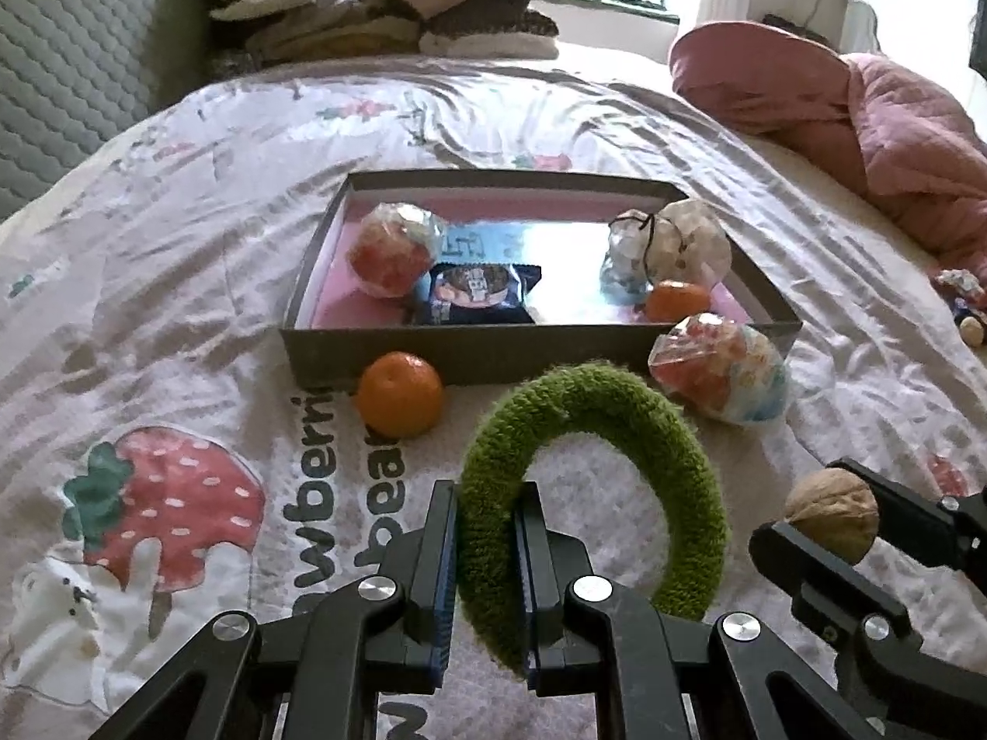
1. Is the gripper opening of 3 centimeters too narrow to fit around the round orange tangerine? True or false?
true
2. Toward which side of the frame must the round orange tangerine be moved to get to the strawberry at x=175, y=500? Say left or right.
left
